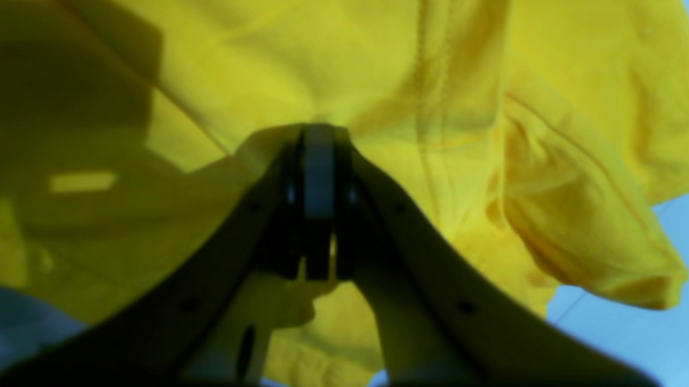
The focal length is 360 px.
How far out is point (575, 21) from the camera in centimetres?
11.8

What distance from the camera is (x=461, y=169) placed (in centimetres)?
11.7

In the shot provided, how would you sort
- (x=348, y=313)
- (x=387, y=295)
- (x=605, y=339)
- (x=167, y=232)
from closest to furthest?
(x=387, y=295)
(x=167, y=232)
(x=348, y=313)
(x=605, y=339)

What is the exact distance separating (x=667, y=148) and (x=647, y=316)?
0.140 metres

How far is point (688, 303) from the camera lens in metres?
0.240

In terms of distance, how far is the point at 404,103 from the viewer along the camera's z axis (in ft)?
0.355

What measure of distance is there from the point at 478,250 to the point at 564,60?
7.3cm

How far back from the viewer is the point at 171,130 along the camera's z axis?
0.097m

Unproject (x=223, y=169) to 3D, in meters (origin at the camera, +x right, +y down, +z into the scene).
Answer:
(-0.036, -0.007, 0.105)

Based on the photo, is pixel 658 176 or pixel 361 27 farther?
pixel 658 176

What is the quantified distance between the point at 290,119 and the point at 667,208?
20.0 centimetres

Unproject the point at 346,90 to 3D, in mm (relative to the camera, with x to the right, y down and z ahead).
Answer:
(1, -30, 104)

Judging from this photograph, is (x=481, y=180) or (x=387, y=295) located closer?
(x=387, y=295)

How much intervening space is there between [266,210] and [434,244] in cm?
3.7

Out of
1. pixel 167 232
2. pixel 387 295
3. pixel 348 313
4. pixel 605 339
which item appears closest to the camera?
pixel 387 295

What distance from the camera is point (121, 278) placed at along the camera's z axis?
0.352ft

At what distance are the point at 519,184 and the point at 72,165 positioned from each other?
0.137 meters

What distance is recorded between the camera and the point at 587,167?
0.113 meters

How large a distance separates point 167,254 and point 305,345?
0.076m

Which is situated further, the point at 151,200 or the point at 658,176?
the point at 658,176

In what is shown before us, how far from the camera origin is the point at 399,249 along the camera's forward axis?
0.070m

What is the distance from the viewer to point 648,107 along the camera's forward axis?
13.6 centimetres

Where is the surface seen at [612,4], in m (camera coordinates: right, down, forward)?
(0.087, -0.062, 0.118)
